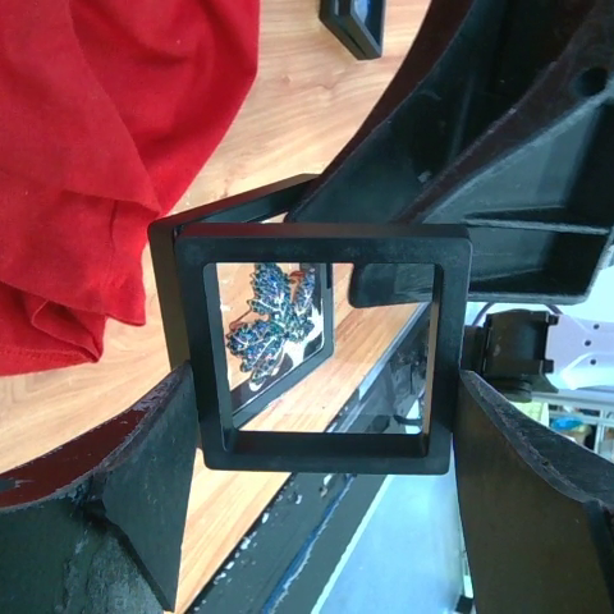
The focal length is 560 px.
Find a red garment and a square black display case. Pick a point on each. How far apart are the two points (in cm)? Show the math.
Red garment: pixel (7, 127), depth ≈ 17.7 cm
Square black display case: pixel (210, 236), depth ≈ 12.6 cm
Difference across the image ≈ 8.8 cm
Depth difference = 17.7 − 12.6 = 5.1 cm
Straight-line distance = √(difference across the image² + depth difference²) = √(8.8² + 5.1²) = 10.2 cm
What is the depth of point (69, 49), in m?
0.197
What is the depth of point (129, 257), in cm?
24.5
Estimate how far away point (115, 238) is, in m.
0.237
